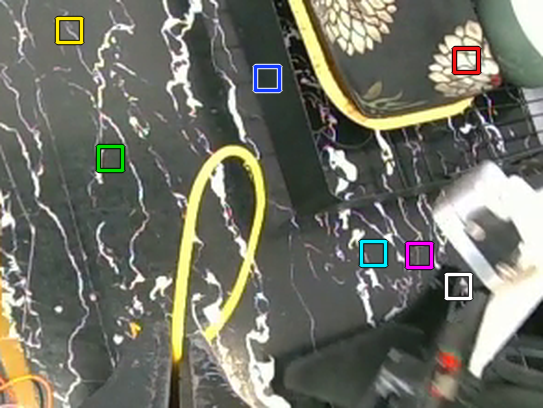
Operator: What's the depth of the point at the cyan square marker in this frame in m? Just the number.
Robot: 0.650
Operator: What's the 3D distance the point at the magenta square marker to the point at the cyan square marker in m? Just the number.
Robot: 0.052
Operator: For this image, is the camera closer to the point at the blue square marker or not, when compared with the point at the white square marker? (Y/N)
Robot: N
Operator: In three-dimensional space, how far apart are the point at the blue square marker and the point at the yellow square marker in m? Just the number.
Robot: 0.165
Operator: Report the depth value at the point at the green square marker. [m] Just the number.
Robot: 0.552
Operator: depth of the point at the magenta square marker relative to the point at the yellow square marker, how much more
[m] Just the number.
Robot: 0.111
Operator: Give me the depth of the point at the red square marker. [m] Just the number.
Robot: 0.712
